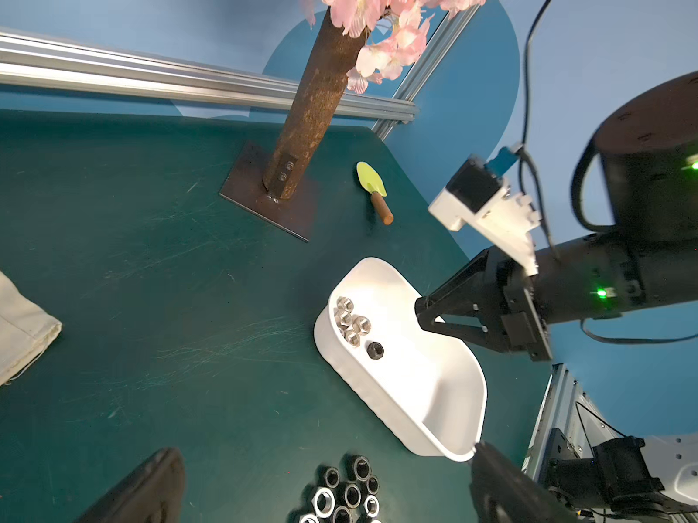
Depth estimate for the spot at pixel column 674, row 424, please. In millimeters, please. The depth is 597 millimeters.
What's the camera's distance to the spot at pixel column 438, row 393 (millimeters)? Looks like 431 millimeters.
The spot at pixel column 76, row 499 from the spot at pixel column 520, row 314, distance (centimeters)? Roughly 34.1 centimeters.
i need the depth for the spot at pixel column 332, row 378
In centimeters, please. Somewhere near 34.5 centimeters.
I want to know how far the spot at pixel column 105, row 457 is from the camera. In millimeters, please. Roughly 201 millimeters.
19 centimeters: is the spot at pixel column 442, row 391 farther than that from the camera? Yep.
